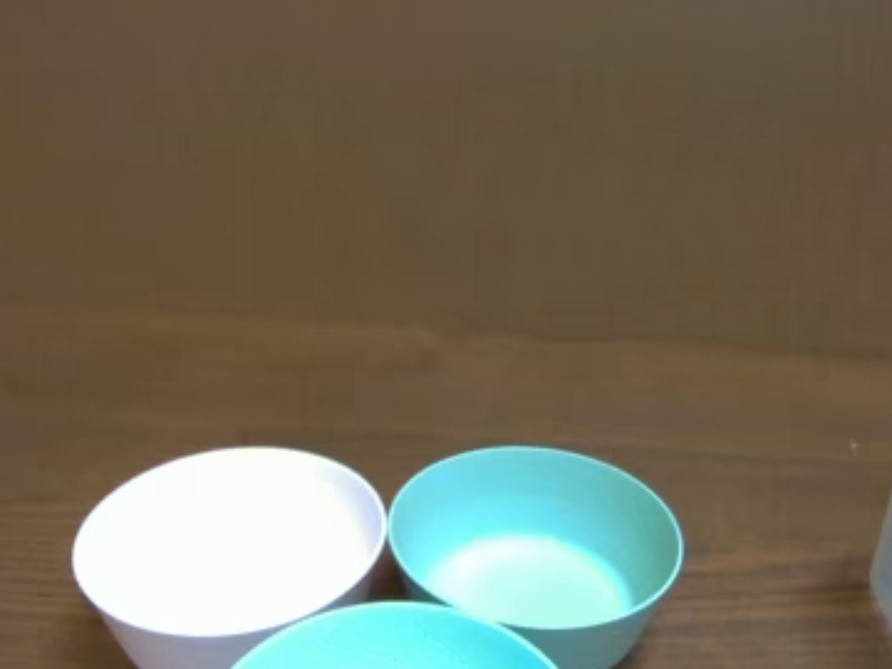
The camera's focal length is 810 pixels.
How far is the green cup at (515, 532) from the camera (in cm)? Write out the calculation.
Physical size: about 11.7 cm
Edges: (413, 477), (653, 606)
Size in pixels = sqrt((653 - 413)^2 + (606 - 477)^2) = 272 px
Distance from the camera = focal length * physical size / size in pixels = 810 * 11.7 / 272 = 34.8 cm
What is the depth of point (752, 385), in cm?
56.2
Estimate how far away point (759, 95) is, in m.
0.525
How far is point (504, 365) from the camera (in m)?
0.569
